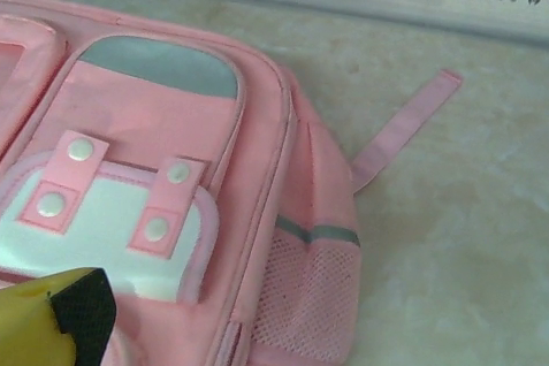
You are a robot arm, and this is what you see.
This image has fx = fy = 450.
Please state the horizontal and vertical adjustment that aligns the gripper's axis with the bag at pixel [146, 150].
left 0.111 m; down 0.061 m
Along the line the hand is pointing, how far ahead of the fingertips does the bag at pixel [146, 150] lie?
0.167 m
